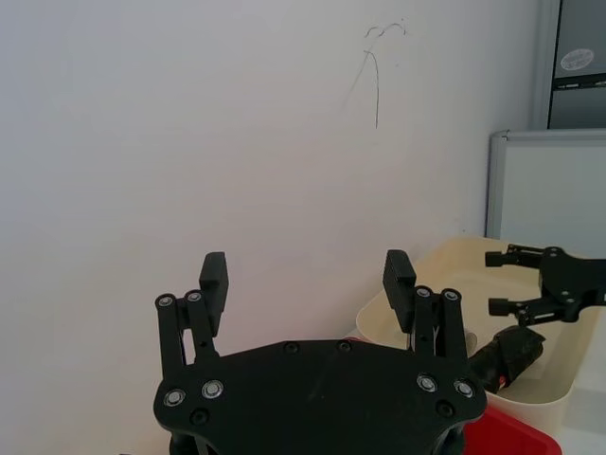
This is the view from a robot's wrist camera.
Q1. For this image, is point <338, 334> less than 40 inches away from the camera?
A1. yep

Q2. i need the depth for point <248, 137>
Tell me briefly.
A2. Looks like 15.9 inches.

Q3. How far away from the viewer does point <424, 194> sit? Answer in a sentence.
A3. It's 27.5 inches away.

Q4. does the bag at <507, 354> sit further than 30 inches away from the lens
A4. nope

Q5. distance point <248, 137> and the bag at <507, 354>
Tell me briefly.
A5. ~15.4 inches

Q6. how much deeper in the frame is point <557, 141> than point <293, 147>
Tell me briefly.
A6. By about 12.1 inches.

